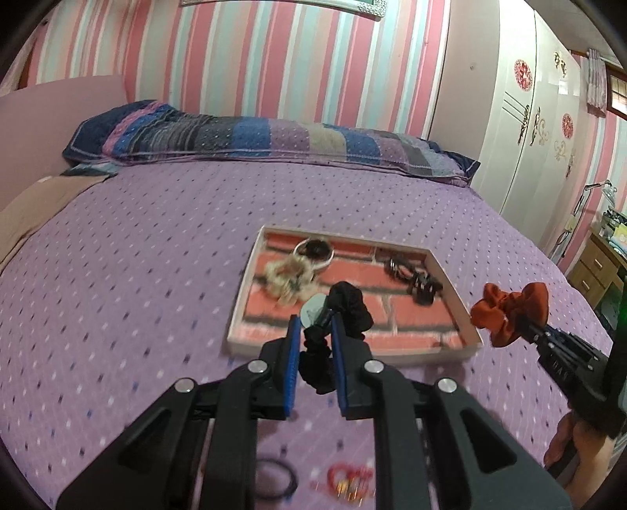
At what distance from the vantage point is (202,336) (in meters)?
0.259

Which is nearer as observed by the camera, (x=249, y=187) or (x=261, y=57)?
(x=249, y=187)

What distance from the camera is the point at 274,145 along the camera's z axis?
2.955 feet

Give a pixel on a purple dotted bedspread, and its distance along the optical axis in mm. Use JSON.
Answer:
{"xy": [137, 254], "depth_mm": 355}

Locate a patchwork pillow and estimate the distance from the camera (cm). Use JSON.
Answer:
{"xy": [255, 138], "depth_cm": 88.3}

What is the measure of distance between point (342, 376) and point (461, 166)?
1.482 m

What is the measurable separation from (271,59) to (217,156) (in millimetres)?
893

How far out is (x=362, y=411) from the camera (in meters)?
0.062

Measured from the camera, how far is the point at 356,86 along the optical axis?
129.8cm

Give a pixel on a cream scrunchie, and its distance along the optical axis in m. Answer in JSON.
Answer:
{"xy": [284, 276], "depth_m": 0.334}

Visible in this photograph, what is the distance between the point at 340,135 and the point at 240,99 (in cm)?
80.6

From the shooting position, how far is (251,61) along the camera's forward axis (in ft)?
3.672

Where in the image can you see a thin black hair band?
(278, 478)

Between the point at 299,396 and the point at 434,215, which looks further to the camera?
the point at 434,215

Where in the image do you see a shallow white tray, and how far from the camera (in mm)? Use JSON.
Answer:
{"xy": [238, 313], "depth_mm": 269}

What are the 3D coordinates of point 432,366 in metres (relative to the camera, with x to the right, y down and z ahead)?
(0.154, 0.142, 0.264)

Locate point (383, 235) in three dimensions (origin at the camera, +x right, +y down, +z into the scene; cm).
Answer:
(15.3, -4.9, 52.1)

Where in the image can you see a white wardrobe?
[529, 129]

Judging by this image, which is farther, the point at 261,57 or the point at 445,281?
the point at 261,57

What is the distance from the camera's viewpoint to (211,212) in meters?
0.508

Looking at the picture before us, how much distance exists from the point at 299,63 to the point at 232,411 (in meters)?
1.698

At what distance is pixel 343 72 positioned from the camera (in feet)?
4.048

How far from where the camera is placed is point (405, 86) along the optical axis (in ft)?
4.295
